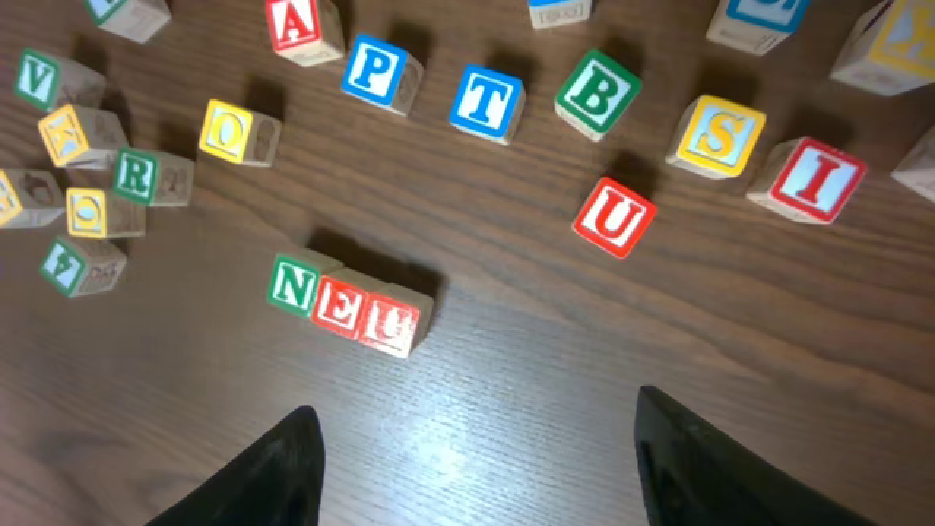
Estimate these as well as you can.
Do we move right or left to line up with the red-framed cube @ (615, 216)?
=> Right
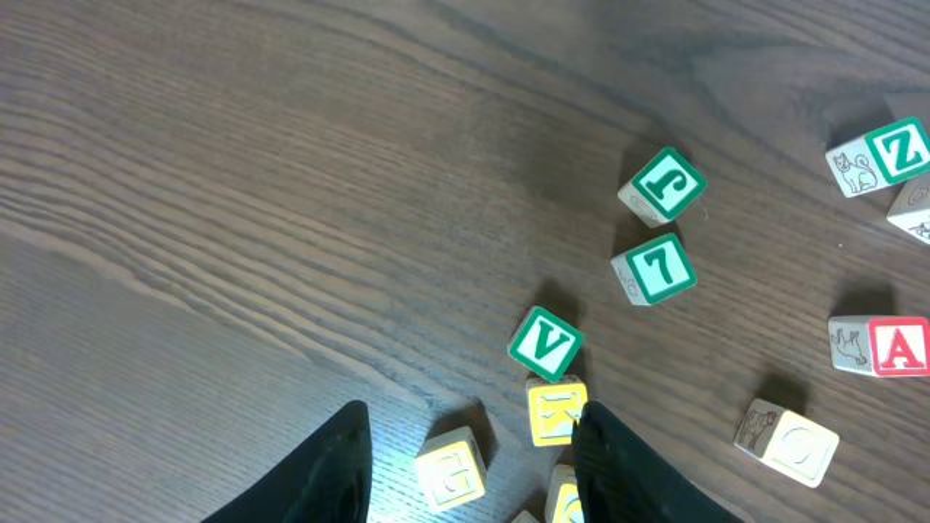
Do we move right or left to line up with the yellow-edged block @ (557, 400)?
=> Right
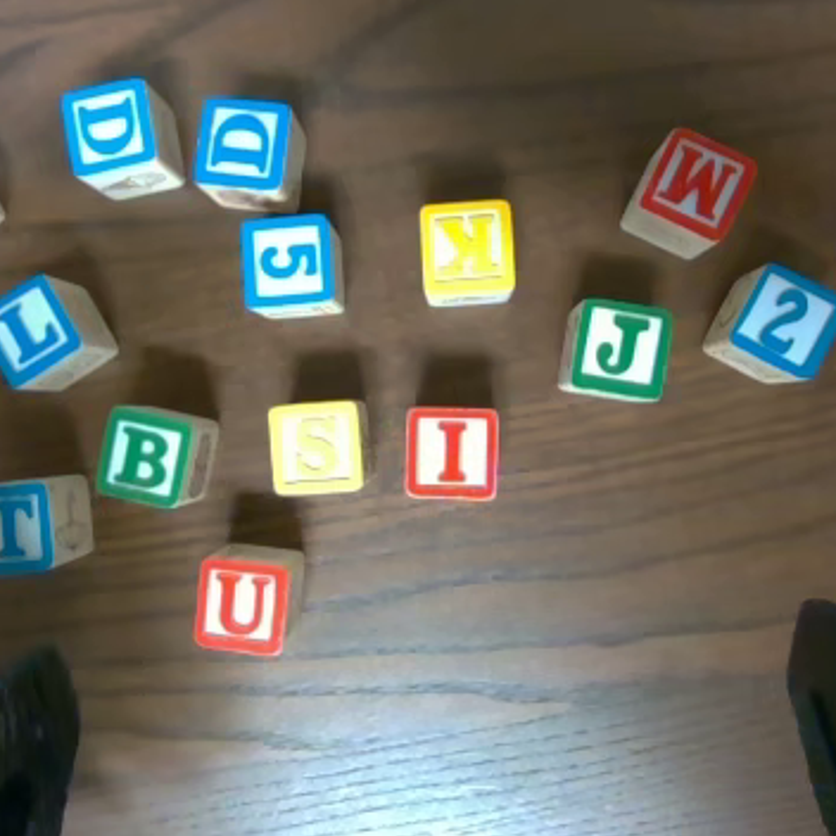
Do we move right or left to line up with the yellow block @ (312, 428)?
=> Left
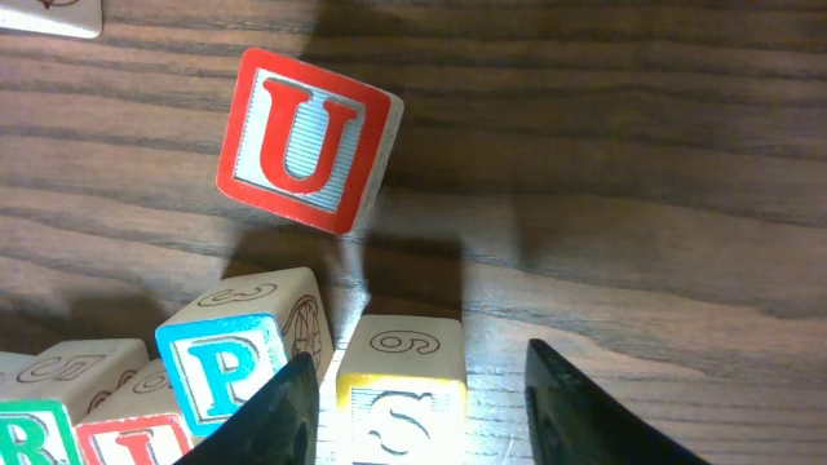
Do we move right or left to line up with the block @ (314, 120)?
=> Left
